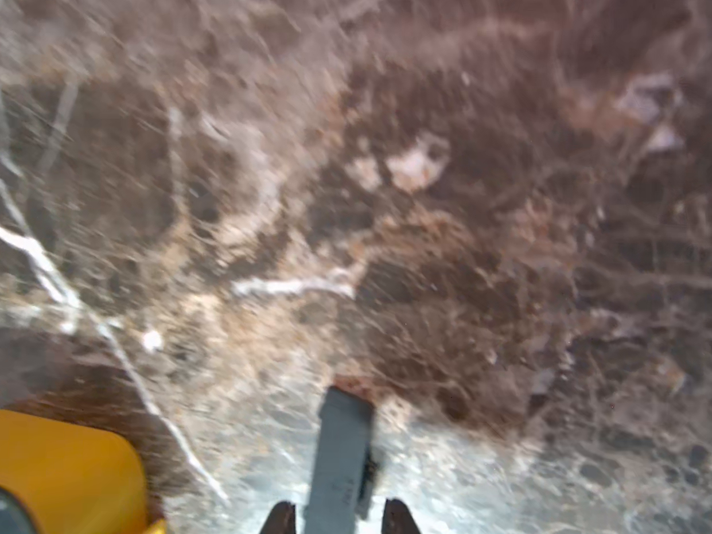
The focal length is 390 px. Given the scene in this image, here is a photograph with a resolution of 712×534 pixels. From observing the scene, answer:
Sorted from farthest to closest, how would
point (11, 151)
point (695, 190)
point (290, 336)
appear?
point (11, 151)
point (290, 336)
point (695, 190)

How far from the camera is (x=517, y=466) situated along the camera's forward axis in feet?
0.358

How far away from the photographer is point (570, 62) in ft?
0.337

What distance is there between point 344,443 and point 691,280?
0.329ft

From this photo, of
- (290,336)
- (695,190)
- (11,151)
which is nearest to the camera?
(695,190)

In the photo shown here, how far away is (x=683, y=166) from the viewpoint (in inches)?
3.85

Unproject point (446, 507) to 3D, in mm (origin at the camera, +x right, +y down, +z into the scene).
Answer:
(27, 69, 115)

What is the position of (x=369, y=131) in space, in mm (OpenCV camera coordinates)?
(3, -36, 116)

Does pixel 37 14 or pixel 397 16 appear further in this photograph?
pixel 37 14

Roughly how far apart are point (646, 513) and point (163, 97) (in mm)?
185

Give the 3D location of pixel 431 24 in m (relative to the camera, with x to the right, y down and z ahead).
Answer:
(0.020, -0.060, 0.110)

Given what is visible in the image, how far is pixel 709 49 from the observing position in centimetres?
9.6

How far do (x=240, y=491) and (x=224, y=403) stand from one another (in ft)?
0.101

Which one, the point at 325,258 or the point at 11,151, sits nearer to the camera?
the point at 325,258

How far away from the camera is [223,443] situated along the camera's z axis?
134 mm

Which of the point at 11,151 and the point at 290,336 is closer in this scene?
the point at 290,336

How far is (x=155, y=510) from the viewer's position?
14.4 cm

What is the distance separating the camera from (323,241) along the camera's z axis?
0.121m

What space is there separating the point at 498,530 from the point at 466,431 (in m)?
0.029

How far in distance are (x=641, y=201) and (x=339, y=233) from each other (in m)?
0.077

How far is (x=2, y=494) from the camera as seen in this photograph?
0.107m

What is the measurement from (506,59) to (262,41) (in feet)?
0.234

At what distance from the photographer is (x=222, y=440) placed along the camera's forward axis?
13.3 cm
